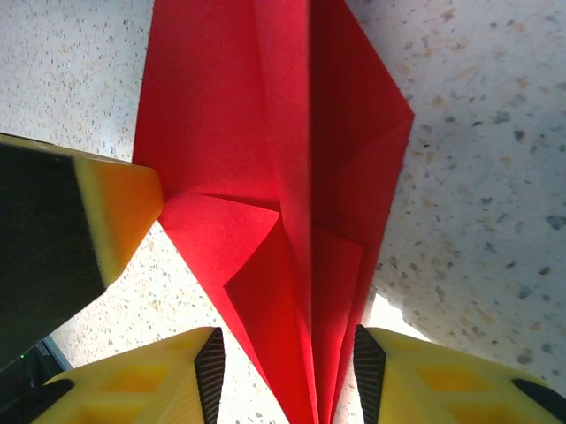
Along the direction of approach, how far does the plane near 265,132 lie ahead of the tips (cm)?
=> approximately 5 centimeters
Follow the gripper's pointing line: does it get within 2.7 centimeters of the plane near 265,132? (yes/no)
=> no
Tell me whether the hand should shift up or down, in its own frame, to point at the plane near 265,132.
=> up
